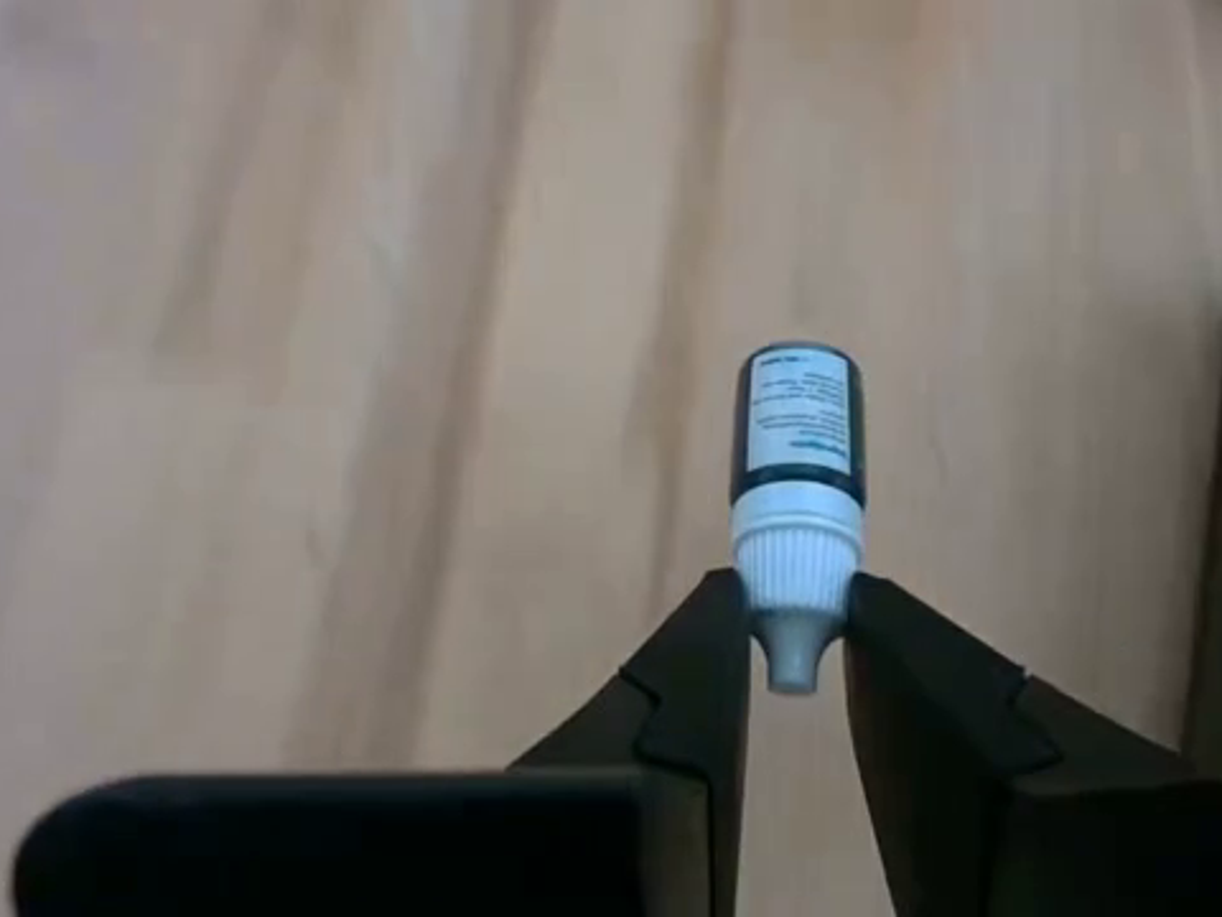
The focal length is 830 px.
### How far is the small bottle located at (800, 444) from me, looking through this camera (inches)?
4.4 inches from the camera.

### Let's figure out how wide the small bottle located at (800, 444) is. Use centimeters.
Looks like 1.7 centimeters.

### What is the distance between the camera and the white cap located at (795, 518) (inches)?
4.2 inches or so.

